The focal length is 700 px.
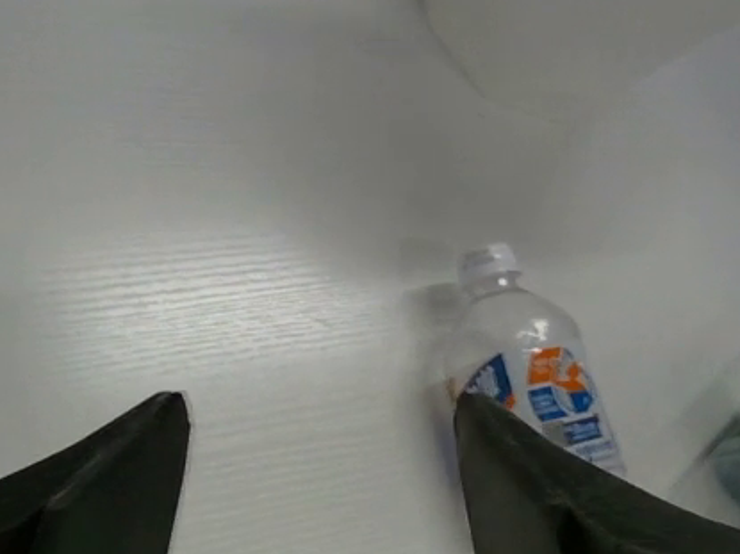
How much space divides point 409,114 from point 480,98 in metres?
0.06

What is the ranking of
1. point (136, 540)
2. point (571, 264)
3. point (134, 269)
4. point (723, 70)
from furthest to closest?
point (723, 70) → point (571, 264) → point (134, 269) → point (136, 540)

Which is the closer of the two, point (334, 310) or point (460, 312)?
point (334, 310)

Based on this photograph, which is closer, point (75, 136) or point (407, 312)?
point (75, 136)

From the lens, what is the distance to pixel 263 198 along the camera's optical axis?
0.36m

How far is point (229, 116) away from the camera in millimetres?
368

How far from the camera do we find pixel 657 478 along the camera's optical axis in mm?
418

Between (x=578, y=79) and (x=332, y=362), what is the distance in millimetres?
232

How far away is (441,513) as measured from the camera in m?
0.34

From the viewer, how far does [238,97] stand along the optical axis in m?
0.38

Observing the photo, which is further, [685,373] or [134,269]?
[685,373]

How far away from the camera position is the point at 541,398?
0.32 m

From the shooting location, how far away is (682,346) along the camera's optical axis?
1.532 feet

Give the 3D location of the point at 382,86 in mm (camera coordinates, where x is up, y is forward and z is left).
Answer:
(112, 423, -7)

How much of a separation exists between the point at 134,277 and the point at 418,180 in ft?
0.57

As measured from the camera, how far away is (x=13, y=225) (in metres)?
0.30

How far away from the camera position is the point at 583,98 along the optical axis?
454 mm

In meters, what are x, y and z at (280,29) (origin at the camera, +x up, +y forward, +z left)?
(0.139, 0.403, 0.051)

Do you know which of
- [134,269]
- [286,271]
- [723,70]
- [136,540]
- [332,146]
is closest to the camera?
[136,540]

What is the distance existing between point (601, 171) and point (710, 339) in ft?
0.45

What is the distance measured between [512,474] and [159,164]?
11.09 inches

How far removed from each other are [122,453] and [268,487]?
8.49 inches

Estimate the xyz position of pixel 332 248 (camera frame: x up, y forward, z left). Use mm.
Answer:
(15, 369, 20)
